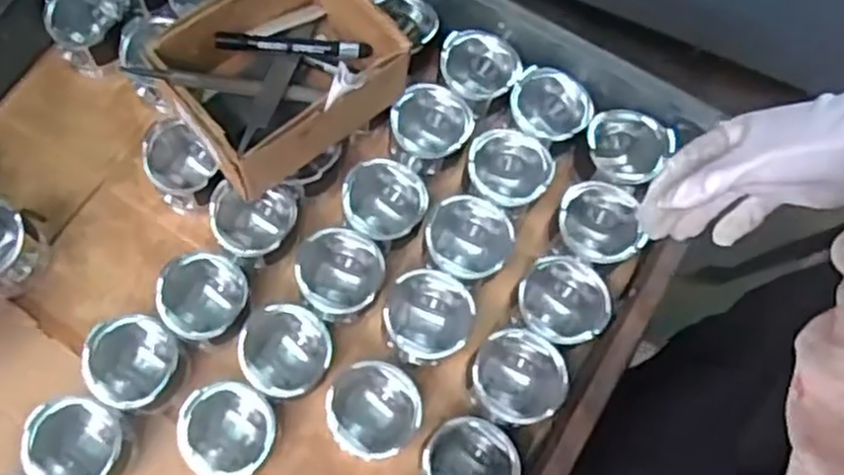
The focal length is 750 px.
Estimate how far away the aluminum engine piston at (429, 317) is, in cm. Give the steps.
Edge pixels: (428, 268), (428, 364)
Actual span ≈ 9.4 cm
Apparent span = 364 - 268 = 96 px
Distance = focal length × actual span / apparent span = 750 × 9.4 / 96 = 73.4 cm
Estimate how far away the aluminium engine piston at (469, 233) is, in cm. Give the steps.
Edge pixels: (423, 239), (515, 239)
Actual span ≈ 9.4 cm
Apparent span = 515 - 423 = 92 px
Distance = focal length × actual span / apparent span = 750 × 9.4 / 92 = 76.6 cm
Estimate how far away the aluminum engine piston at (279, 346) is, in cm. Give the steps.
Edge pixels: (283, 303), (283, 400)
Actual span ≈ 9.3 cm
Apparent span = 400 - 303 = 97 px
Distance = focal length × actual span / apparent span = 750 × 9.3 / 97 = 71.9 cm
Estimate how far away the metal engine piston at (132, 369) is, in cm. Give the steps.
Edge pixels: (81, 363), (182, 363)
Actual span ≈ 9.5 cm
Apparent span = 182 - 81 = 101 px
Distance = focal length × actual span / apparent span = 750 × 9.5 / 101 = 70.5 cm
